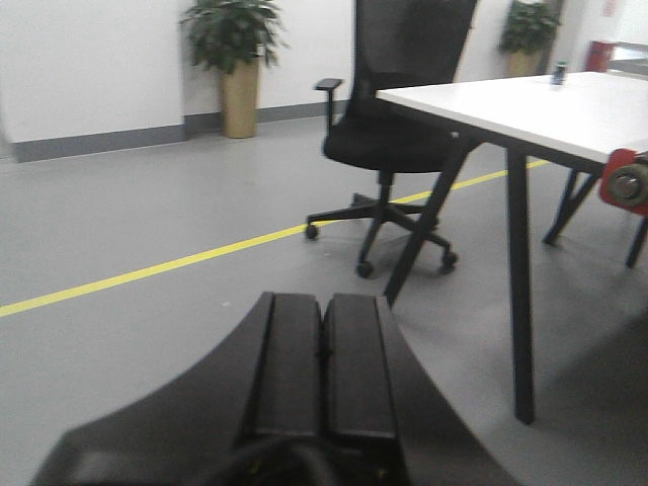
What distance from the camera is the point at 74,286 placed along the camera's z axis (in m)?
1.651

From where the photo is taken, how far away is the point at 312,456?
0.252ft

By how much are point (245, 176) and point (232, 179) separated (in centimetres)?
9.4

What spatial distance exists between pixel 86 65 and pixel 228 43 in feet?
2.706

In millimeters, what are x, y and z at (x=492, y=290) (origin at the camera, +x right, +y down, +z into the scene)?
(657, 252, 1831)

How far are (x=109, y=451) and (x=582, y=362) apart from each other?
1681mm

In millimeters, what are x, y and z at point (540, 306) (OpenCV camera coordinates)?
(794, 297, 1755)

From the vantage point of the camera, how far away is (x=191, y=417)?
0.244ft

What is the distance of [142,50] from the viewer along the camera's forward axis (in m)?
2.895

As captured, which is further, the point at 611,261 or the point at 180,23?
the point at 180,23

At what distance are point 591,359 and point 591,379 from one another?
0.099 metres

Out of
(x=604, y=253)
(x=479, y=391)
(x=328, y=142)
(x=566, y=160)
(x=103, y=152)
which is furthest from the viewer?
(x=103, y=152)

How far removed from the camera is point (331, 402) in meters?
0.085

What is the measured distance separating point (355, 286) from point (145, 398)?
1.744 m

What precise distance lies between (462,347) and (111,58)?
2.403m

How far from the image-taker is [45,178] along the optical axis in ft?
8.245

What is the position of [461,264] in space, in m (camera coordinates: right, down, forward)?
(0.591, 0.174, 1.990)

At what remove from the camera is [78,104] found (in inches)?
109.40

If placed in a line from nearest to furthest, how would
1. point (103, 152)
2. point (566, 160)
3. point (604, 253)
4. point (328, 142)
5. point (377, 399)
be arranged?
1. point (377, 399)
2. point (566, 160)
3. point (328, 142)
4. point (604, 253)
5. point (103, 152)

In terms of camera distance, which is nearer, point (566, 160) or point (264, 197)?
point (566, 160)

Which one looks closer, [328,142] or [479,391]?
[479,391]

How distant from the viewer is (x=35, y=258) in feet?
5.867

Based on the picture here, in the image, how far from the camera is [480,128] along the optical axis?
1193 millimetres
